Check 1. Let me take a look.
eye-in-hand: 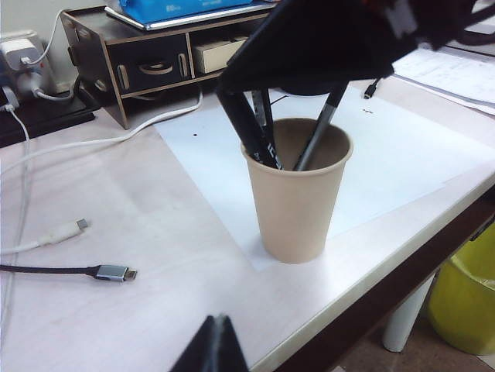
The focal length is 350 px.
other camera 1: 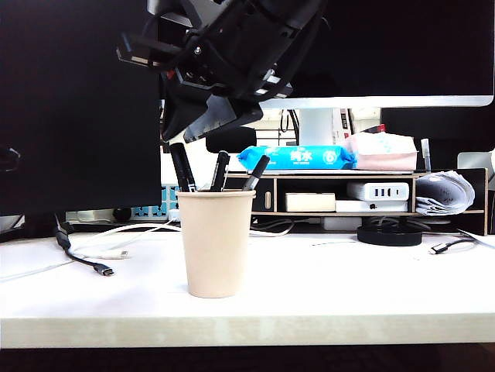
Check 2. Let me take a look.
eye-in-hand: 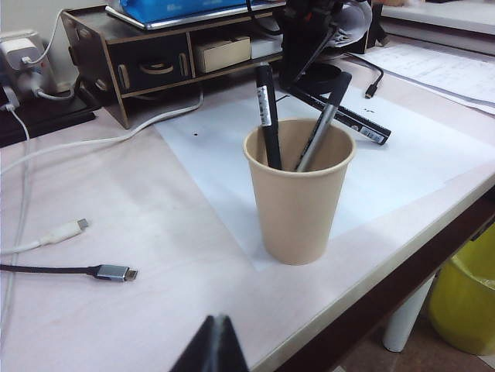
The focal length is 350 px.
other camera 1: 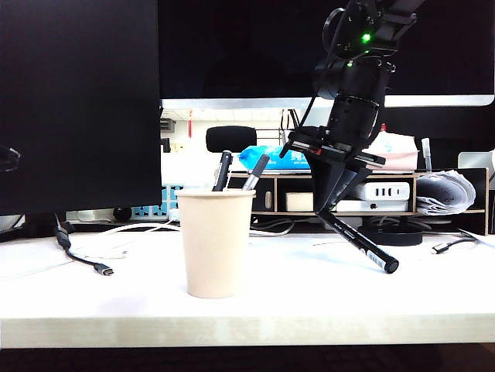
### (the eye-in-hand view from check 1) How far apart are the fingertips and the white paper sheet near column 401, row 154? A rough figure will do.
350 millimetres

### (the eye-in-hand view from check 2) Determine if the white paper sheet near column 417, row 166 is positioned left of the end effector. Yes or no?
No

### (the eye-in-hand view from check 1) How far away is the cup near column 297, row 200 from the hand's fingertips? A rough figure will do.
138 millimetres

